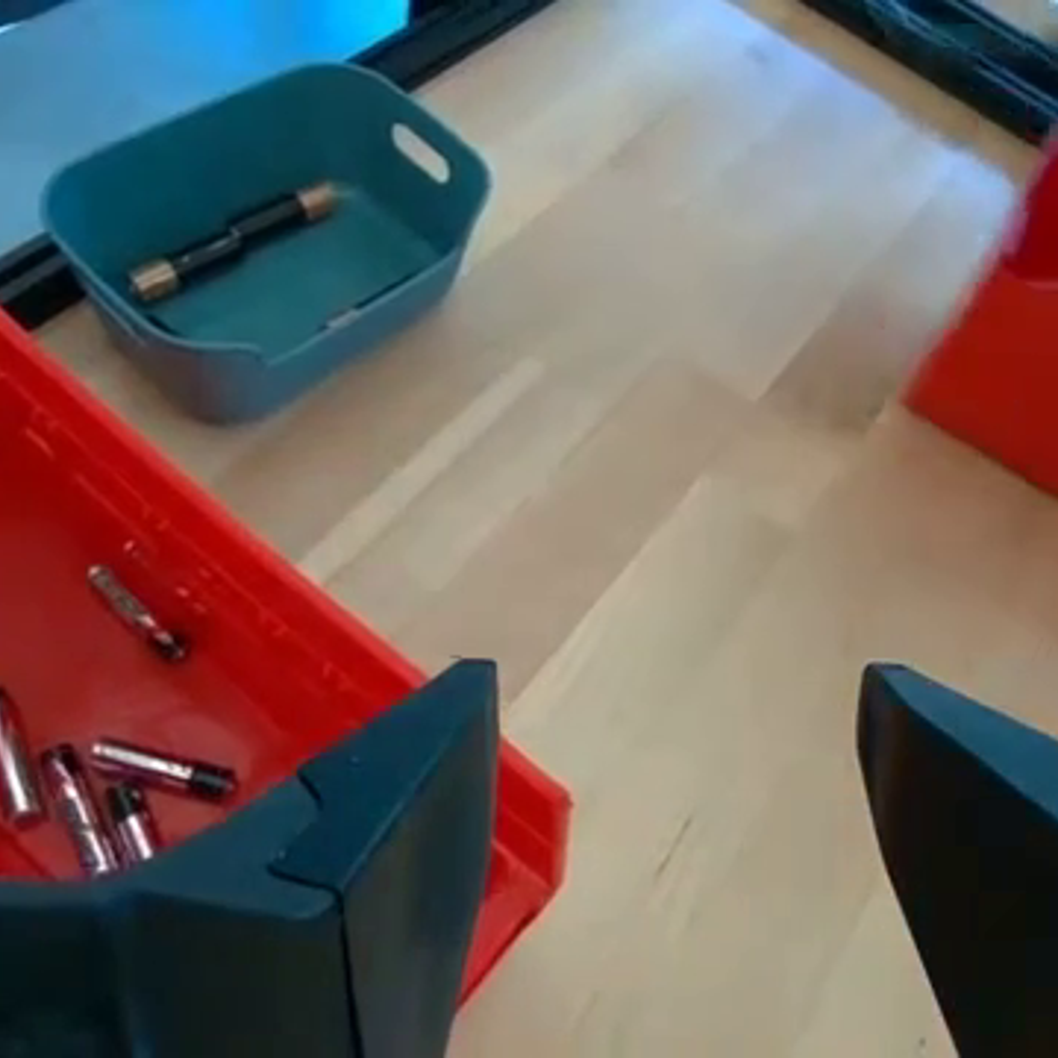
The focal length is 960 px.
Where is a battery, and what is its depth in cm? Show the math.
Pixel: (127, 762)
Edge pixels: (88, 752), (234, 788)
Size in pixels = √((234 − 88)² + (788 − 752)²) = 150 px
True size ≈ 4.6 cm
Depth = focal length × true size ÷ size in pixels = 960 × 4.6 ÷ 150 = 29.4 cm
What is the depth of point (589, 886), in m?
0.313
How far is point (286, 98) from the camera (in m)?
0.392
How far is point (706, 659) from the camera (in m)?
0.362
